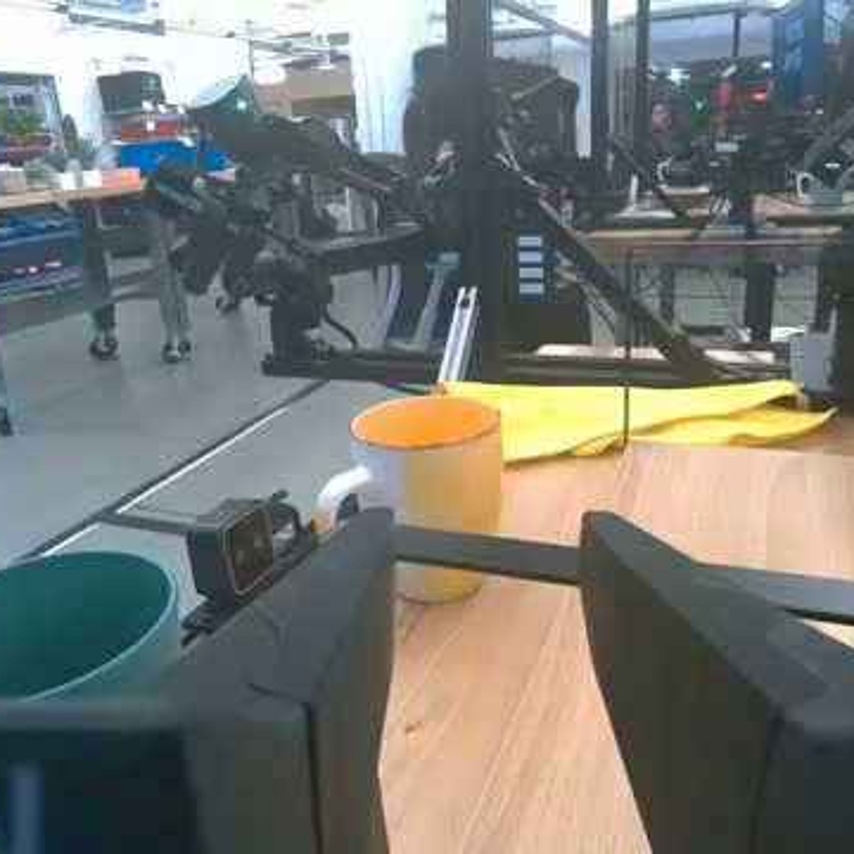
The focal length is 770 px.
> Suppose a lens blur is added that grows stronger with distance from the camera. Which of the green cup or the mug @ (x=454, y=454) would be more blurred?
the mug
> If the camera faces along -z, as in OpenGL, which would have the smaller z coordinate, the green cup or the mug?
the mug
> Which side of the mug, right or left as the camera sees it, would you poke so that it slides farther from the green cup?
left
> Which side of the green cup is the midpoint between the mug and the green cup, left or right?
right
